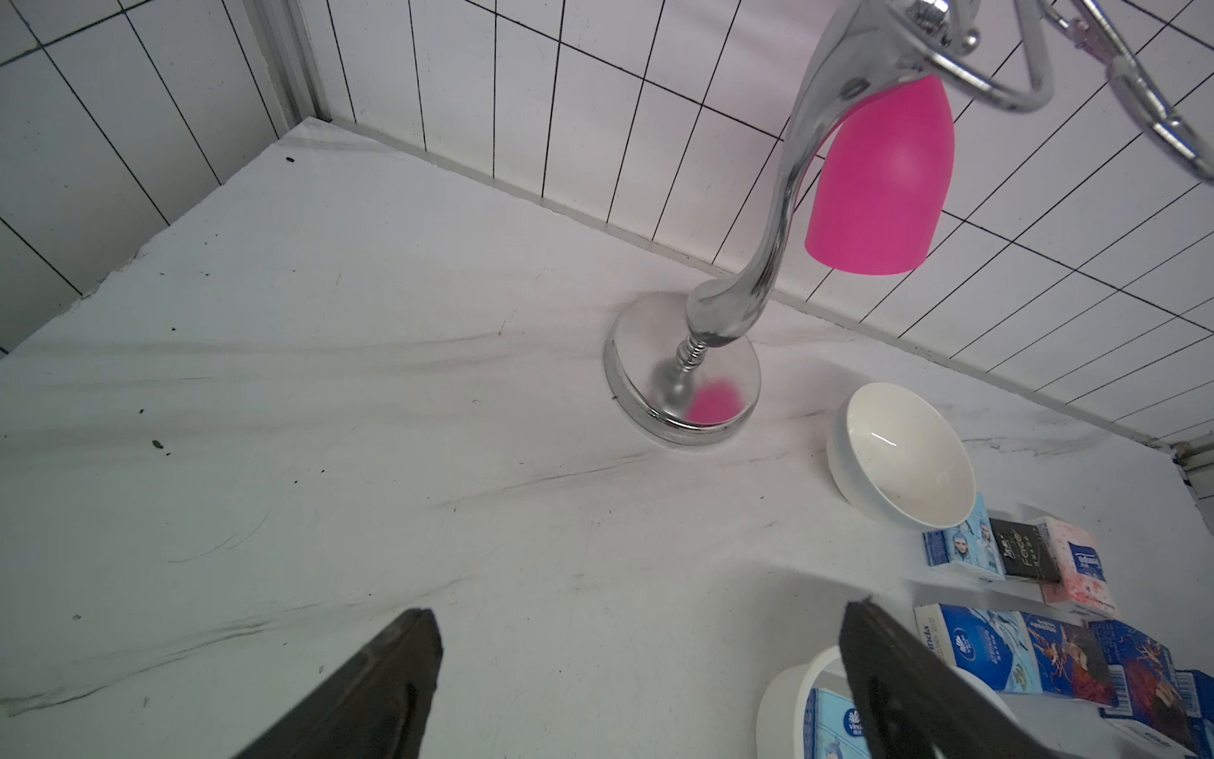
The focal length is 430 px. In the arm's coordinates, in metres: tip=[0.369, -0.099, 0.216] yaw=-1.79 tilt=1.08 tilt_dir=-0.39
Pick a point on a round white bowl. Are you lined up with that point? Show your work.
Round white bowl: at (895, 451)
Spot straight below the gripper: (523, 657)
Offset right in the picture ≈ 0.312 m
Offset up in the picture ≈ 0.153 m
Picture right, in the arm's axes = (cos(yaw), sin(yaw)) = (cos(-1.79), sin(-1.79)) = (-0.217, -0.976)
Picture up, in the arm's axes = (-sin(yaw), cos(yaw)) = (0.976, -0.217)
Move = offset right × picture right + offset up × picture up = 0.312 × (-0.217, -0.976) + 0.153 × (0.976, -0.217) = (0.082, -0.338) m
Target = tip + move = (0.369, -0.099) + (0.082, -0.338) = (0.451, -0.437) m
Length of the move = √(0.082² + (-0.338)²) = 0.348 m
Lined up (within 0.02 m)? 0.348 ≥ 0.02, so no
